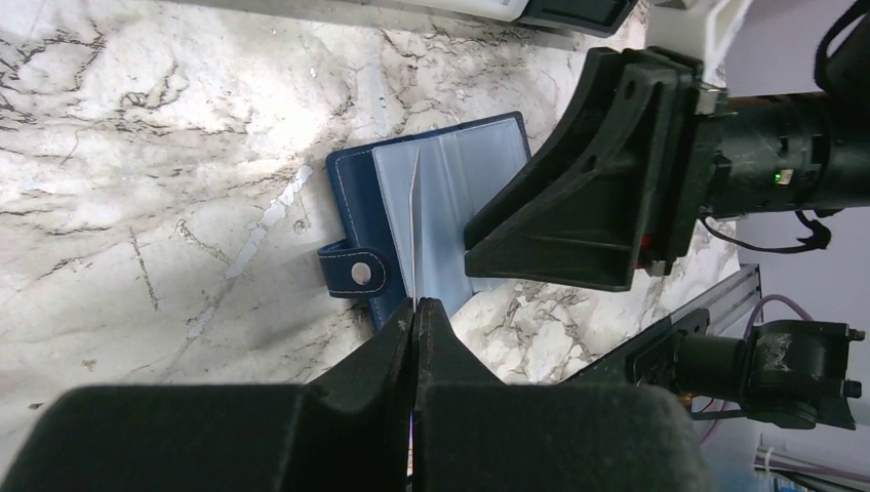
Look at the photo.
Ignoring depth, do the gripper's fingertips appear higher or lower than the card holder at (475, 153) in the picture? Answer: Lower.
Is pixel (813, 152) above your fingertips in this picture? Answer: Yes.
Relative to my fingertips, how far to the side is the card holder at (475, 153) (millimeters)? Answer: Right 30 millimetres.
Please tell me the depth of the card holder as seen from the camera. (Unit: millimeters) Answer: 263 millimetres.
